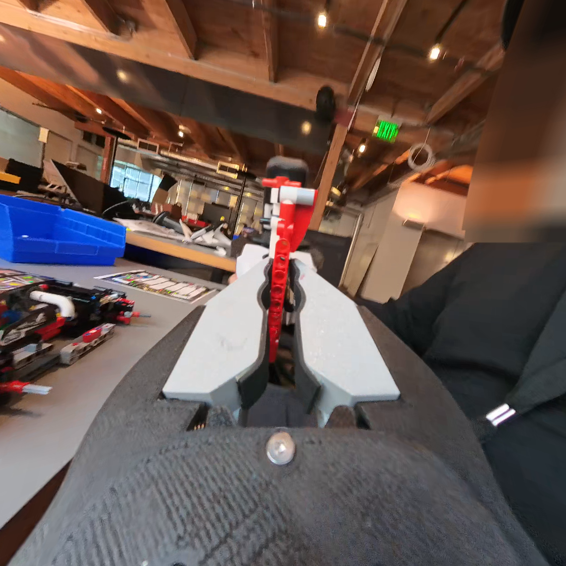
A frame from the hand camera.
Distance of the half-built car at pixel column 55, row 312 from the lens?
~22.4 cm.
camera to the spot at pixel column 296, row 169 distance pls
~24.1 cm.
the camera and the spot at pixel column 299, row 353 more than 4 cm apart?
Yes.
